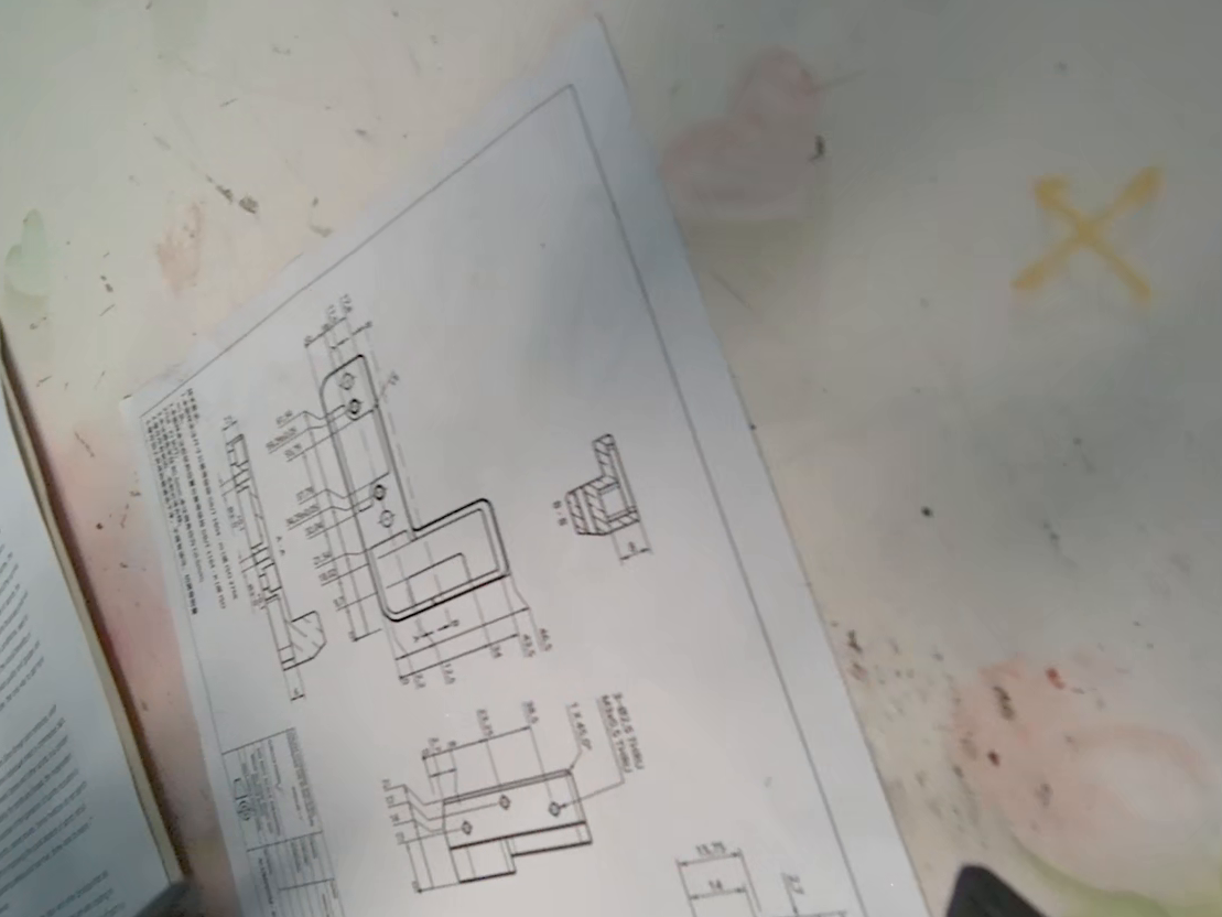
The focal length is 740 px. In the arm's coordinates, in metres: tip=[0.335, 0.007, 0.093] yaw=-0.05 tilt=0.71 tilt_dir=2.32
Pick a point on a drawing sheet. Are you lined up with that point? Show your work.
Drawing sheet: pixel (583, 901)
Spot straight below the gripper: (746, 733)
Offset right in the picture ≈ -0.041 m
Offset up in the picture ≈ -0.045 m
Picture right, in the arm's axes = (cos(yaw), sin(yaw)) = (cos(-0.05), sin(-0.05)) = (0.999, -0.050)
Picture up, in the arm's axes = (-sin(yaw), cos(yaw)) = (0.050, 0.999)
Move = offset right × picture right + offset up × picture up = -0.041 × (0.999, -0.050) + (-0.045) × (0.050, 0.999) = (-0.043, -0.043) m
New position = tip + move = (0.335, 0.007) + (-0.043, -0.043) = (0.292, -0.036) m
Distance to move = √((-0.043)² + (-0.043)²) = 0.061 m
Lined up (within 0.02 m)? 0.061 ≥ 0.02, so no
